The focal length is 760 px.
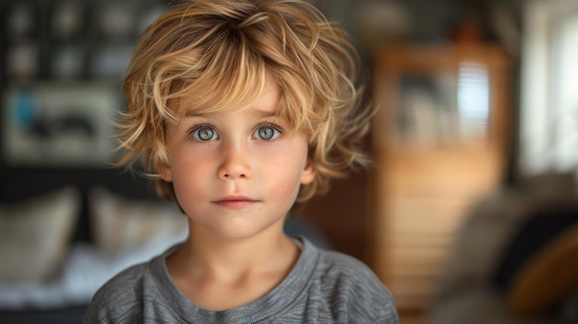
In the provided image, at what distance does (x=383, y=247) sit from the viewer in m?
4.69

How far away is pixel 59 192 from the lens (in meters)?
3.04

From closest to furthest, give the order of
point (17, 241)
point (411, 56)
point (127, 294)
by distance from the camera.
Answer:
point (127, 294), point (17, 241), point (411, 56)

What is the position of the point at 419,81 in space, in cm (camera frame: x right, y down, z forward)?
(81, -50, 475)

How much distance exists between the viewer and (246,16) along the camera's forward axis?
2.83ft

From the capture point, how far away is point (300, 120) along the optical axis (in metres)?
0.83

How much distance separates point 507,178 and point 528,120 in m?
0.48

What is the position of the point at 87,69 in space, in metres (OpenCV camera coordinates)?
(-1.28, -0.59, 4.83)

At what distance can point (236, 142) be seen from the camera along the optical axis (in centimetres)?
80

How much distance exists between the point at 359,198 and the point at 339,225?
0.26 m

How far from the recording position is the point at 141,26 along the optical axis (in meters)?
4.89

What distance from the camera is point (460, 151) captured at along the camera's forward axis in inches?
184

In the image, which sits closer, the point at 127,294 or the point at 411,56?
the point at 127,294

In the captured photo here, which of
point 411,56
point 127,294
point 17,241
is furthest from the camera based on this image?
point 411,56

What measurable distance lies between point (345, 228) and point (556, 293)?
117 inches

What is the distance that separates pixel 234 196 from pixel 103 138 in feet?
13.3

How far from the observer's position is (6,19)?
4.79m

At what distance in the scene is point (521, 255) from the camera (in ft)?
8.61

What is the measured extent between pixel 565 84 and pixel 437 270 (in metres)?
1.34

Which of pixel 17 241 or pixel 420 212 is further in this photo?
pixel 420 212

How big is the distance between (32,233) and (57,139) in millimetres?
2071

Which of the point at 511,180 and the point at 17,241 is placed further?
the point at 511,180

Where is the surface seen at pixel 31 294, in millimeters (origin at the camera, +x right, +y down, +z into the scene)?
(-825, 424, 2443)
